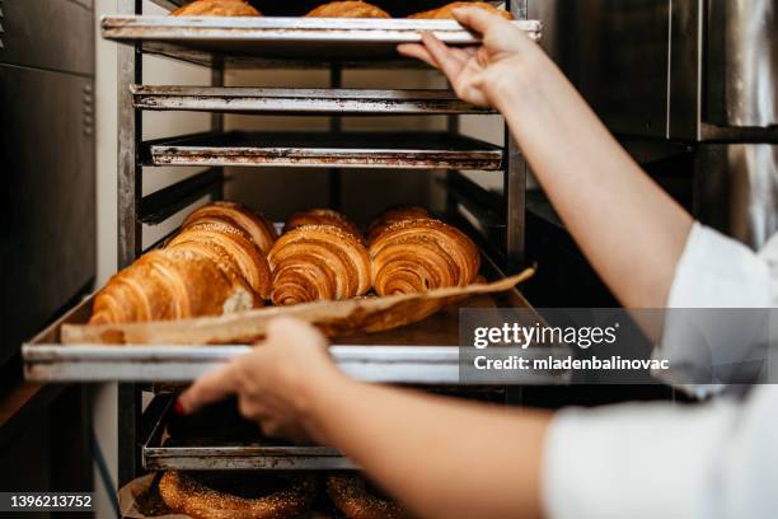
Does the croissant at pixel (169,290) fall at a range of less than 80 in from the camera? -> yes
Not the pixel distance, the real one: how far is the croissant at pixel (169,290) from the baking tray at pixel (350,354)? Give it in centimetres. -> They're about 16.9 cm apart.
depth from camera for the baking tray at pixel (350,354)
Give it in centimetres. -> Roughly 92.4 cm from the viewpoint.
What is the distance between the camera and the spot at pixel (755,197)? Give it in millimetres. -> The depth is 1008 mm.
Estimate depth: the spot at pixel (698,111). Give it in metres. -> That's 1.036 m.
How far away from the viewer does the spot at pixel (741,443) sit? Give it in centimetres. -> Roughly 68.1 cm from the viewpoint.
